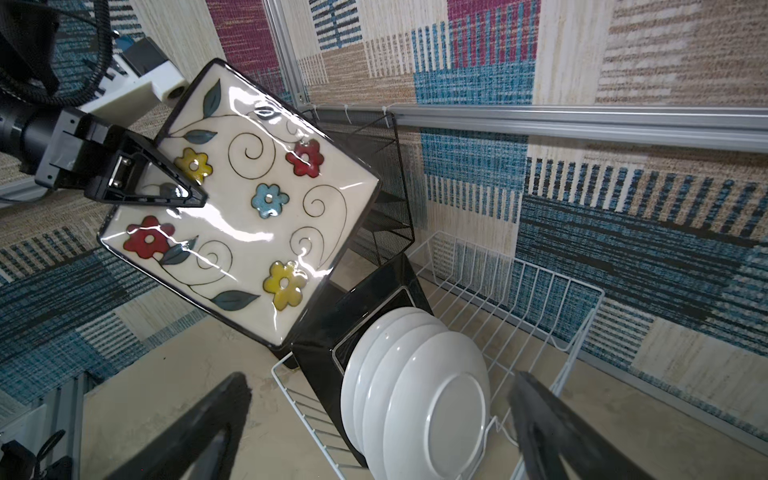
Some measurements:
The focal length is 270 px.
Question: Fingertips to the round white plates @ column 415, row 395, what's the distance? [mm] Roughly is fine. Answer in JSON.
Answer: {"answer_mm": 246}

